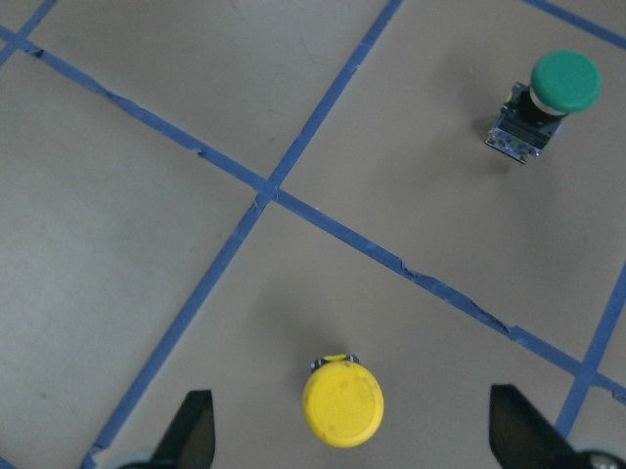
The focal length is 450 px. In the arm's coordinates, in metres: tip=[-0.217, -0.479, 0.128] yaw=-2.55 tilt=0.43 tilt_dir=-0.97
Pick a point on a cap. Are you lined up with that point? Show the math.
Cap: pixel (342, 400)
Going straight down, the gripper lands at: (341, 394)
Offset right in the picture ≈ 0.001 m
Offset up in the picture ≈ -0.003 m
Picture right, in the arm's axes = (cos(yaw), sin(yaw)) = (cos(-2.55), sin(-2.55)) = (-0.830, -0.558)
Picture up, in the arm's axes = (-sin(yaw), cos(yaw)) = (0.558, -0.830)
Move = offset right × picture right + offset up × picture up = 0.001 × (-0.830, -0.558) + (-0.003) × (0.558, -0.830) = (-0.003, 0.002) m
Target = tip + move = (-0.217, -0.479) + (-0.003, 0.002) = (-0.220, -0.477) m
Length of the move = √((-0.003)² + 0.002²) = 0.004 m
Lined up (within 0.02 m)? 0.004 < 0.02, so yes
